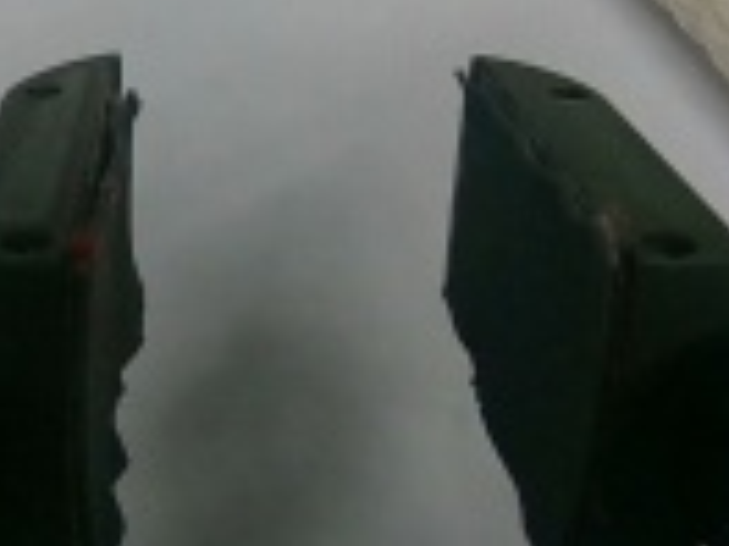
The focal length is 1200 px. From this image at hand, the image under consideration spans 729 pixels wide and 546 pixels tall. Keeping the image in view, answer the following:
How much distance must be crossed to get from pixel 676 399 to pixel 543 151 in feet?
0.065

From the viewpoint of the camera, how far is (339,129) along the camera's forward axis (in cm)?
14.0

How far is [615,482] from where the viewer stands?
8.2 cm

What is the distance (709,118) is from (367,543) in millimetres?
65

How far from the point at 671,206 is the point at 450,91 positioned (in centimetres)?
6.6

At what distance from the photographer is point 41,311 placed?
0.072 meters

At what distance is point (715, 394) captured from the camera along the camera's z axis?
8.0 cm

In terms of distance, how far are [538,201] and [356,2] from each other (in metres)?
0.068

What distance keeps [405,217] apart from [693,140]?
0.117 ft

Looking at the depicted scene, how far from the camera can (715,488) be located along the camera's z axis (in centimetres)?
8.0

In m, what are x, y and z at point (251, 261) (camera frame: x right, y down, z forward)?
(-0.013, -0.001, 0.132)

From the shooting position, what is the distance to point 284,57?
0.469ft

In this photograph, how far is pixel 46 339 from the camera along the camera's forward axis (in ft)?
0.238

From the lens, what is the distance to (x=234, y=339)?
12.9cm

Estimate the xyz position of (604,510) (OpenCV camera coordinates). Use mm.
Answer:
(15, 15, 83)

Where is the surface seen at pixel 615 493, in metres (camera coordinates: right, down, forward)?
(0.016, 0.014, 0.082)

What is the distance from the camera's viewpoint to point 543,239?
0.087m
